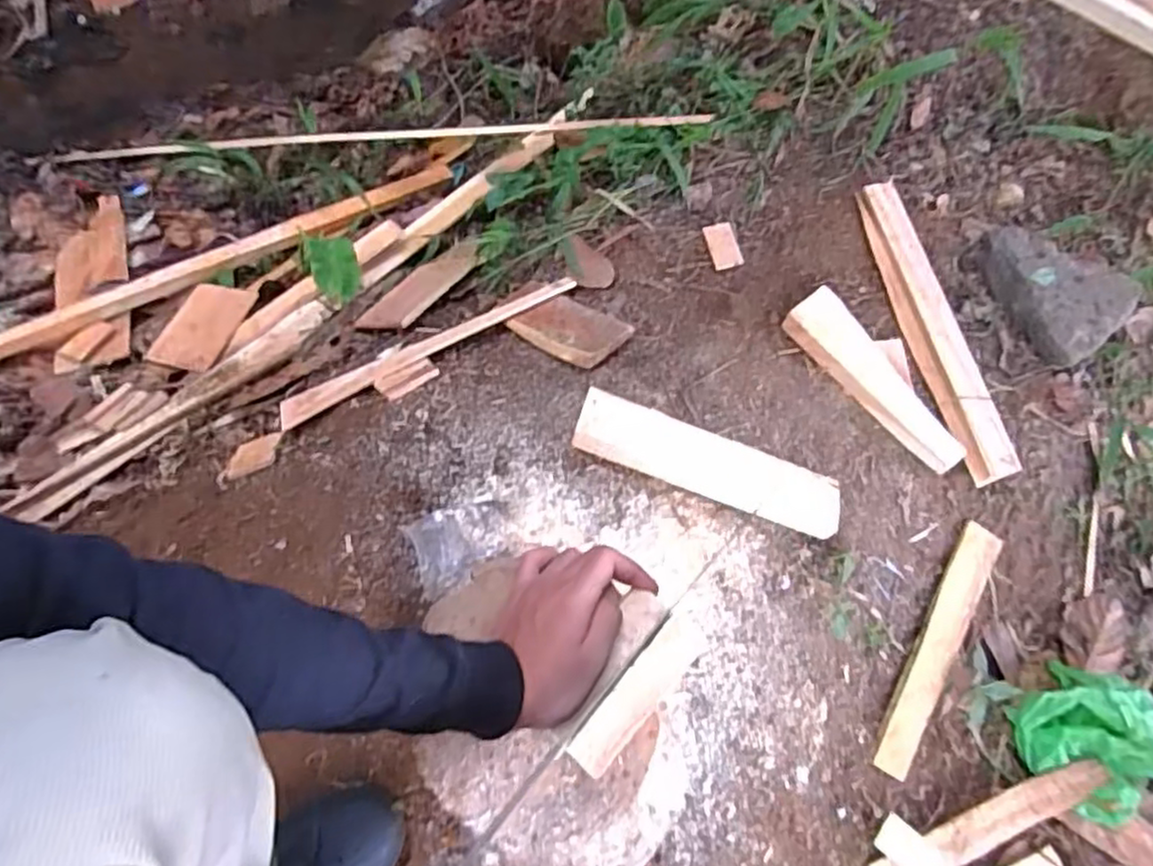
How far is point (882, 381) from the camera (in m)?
0.794
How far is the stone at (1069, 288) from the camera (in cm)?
84.5
